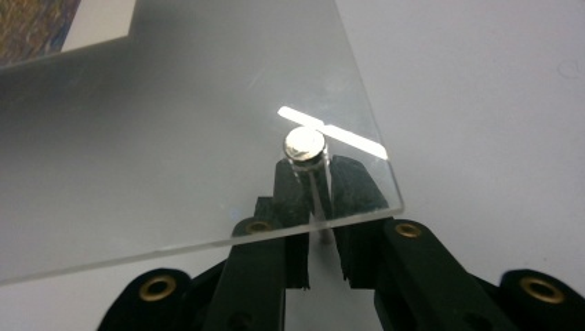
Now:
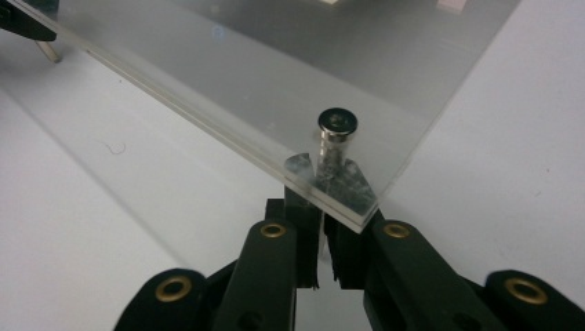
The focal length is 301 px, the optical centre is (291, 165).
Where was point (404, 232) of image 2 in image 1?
on the gripper
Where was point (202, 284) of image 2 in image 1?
on the gripper
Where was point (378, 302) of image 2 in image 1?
on the gripper
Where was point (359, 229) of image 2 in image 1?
on the gripper
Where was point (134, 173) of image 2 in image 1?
out of view
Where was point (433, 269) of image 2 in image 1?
on the gripper
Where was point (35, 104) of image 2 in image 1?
out of view
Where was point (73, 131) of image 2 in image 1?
out of view
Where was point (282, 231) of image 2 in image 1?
on the gripper
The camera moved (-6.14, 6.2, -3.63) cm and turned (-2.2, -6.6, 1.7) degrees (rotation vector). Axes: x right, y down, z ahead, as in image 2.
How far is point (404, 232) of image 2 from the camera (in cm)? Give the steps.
In image 1: it moves with the camera, so can't triangulate
Estimated depth: about 7.1 cm
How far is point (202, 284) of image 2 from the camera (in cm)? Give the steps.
In image 1: it moves with the camera, so can't triangulate
Estimated depth: about 5.7 cm
